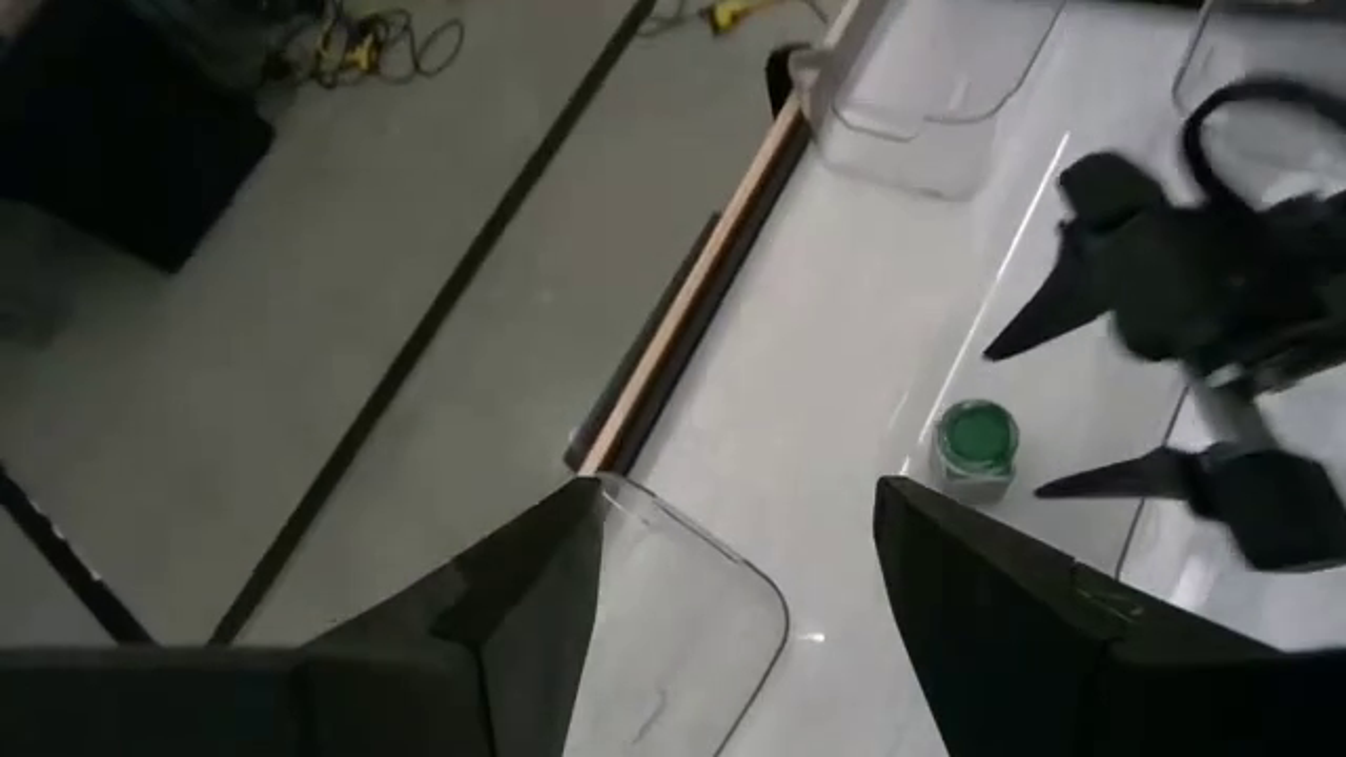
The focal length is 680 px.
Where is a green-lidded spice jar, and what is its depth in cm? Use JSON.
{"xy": [974, 448], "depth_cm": 39.6}
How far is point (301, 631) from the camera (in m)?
1.55
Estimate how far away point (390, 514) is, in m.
1.60
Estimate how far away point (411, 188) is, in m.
2.00
